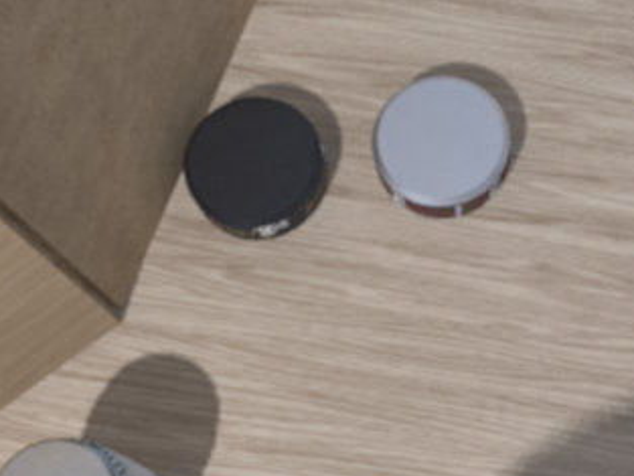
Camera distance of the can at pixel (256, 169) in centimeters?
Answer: 87.7 centimeters.
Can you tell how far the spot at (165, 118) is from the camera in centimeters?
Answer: 86.0 centimeters.
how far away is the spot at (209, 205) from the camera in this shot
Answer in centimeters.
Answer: 87.4 centimeters.
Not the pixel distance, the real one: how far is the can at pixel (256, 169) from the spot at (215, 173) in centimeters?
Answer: 2.4 centimeters.
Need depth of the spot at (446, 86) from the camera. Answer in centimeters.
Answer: 87.7 centimeters.
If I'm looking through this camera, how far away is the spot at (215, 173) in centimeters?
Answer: 88.0 centimeters.
